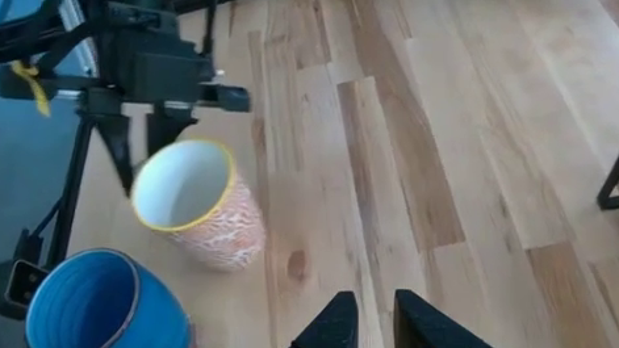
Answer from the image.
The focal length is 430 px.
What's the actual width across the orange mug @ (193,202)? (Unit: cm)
Approx. 7.8 centimetres
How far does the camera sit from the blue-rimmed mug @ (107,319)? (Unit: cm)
Approx. 35.3 centimetres
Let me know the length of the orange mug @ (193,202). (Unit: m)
Approx. 0.118 metres
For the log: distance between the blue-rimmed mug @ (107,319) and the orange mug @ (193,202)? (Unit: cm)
Approx. 12.1 centimetres
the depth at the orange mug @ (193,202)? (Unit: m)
Approx. 0.366 metres
